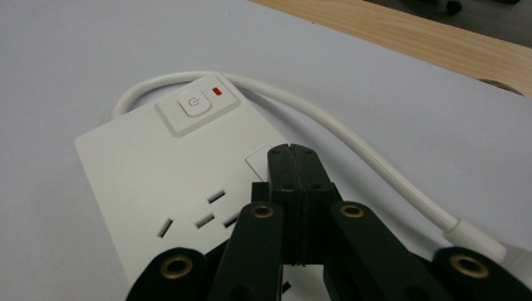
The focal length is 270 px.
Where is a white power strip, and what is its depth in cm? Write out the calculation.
Pixel: (175, 158)
Opposite edges: (103, 213), (275, 130)
Span in pixels = √((275 − 103)² + (213 − 130)²) = 191 px
True span ≈ 8.4 cm
Depth = focal length × true span / span in pixels = 270 × 8.4 / 191 = 11.9 cm
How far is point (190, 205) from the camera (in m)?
0.114
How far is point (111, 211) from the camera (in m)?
0.114
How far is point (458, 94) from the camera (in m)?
0.181
